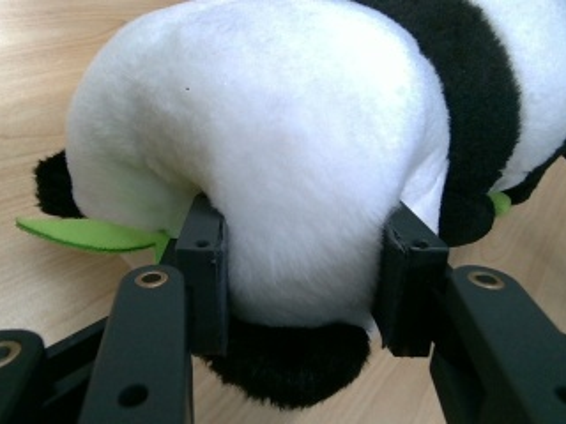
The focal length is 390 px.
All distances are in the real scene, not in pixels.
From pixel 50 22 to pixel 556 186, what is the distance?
48.4cm

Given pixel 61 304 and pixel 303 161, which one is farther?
pixel 61 304

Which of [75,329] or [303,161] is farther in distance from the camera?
[75,329]

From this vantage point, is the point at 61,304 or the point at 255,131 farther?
the point at 61,304

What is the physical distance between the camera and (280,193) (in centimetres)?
8.2

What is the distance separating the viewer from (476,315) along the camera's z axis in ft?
0.21

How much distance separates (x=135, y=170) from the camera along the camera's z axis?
10.2 cm

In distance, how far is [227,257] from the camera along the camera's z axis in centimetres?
8.6

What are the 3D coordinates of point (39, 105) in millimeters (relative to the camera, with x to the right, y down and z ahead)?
(-128, -56, 192)

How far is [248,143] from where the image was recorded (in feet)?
0.27

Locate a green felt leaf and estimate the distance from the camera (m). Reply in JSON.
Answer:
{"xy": [87, 234], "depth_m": 0.112}

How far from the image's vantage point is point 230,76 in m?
0.08

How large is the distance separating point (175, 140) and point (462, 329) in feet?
0.23

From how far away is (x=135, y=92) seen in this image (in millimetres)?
90

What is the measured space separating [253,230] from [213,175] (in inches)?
0.60

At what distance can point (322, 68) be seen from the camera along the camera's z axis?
0.267 ft

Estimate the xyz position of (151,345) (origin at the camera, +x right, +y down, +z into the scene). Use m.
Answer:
(-0.020, 0.020, 0.055)

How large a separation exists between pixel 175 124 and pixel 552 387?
8.0 centimetres
